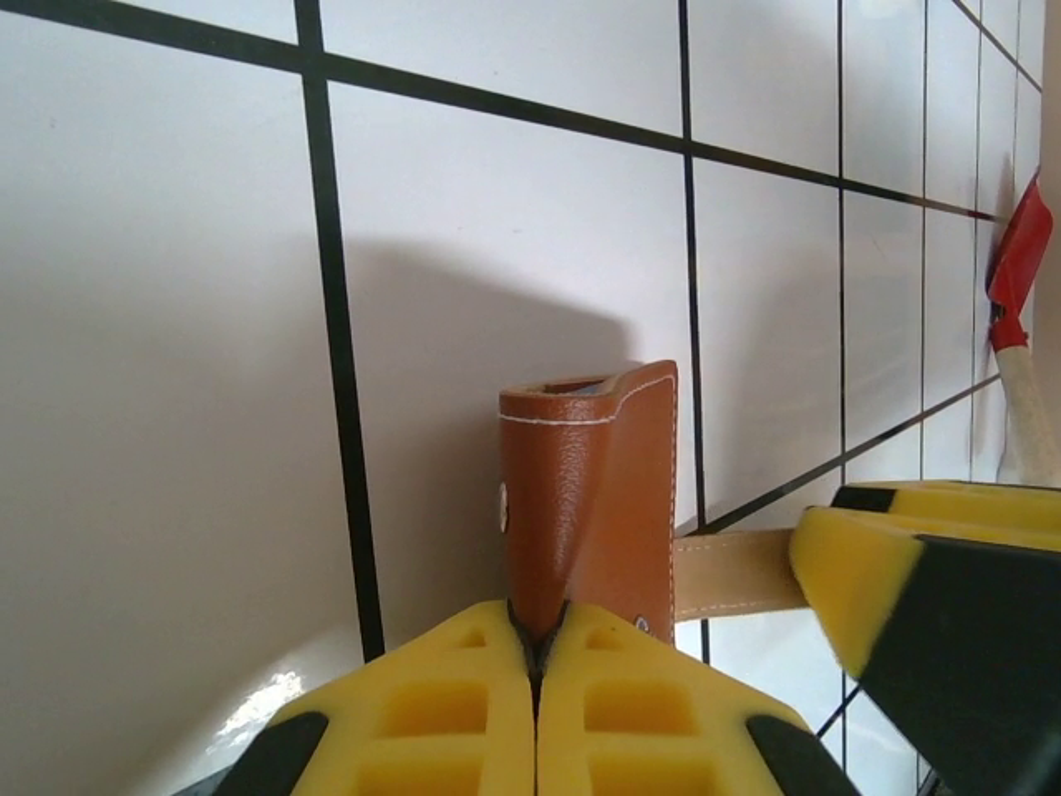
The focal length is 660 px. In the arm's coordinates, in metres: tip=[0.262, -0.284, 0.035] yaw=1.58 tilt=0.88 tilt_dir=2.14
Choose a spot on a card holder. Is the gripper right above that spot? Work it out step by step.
Card holder: at (592, 498)
Spot straight below the gripper: (420, 595)
Error right in the image: about 0.001 m
Error up in the image: about 0.022 m
Image right, in the arm's axes = (cos(yaw), sin(yaw)) = (cos(1.58), sin(1.58)) = (-0.009, 1.000)
Image up, in the arm's axes = (-sin(yaw), cos(yaw)) = (-1.000, -0.009)
Move = error right * image right + error up * image up = 0.001 * (-0.009, 1.000) + 0.022 * (-1.000, -0.009) = (-0.022, 0.001) m
New position = tip + move = (0.262, -0.284) + (-0.022, 0.001) = (0.240, -0.283) m
Distance to move = sqrt((-0.022)^2 + 0.001^2) = 0.022 m
Lined up (within 0.02 m)? 0.022 >= 0.02, so no
